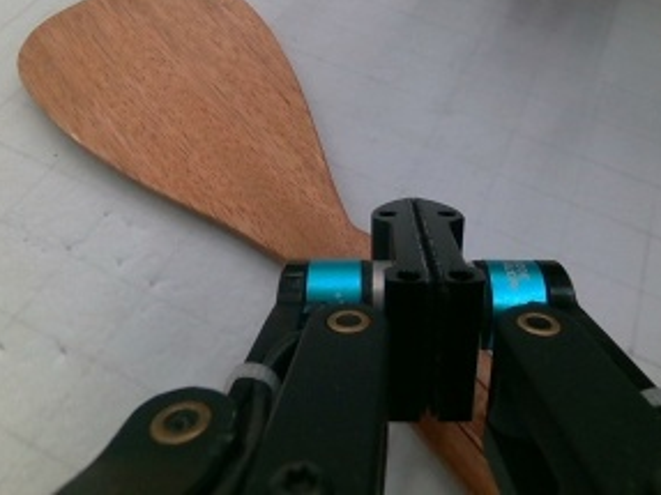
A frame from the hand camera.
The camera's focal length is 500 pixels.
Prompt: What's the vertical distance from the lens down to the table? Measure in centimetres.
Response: 12

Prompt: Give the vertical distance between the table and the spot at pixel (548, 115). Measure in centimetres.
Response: 0

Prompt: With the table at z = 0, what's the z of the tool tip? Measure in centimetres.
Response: 2

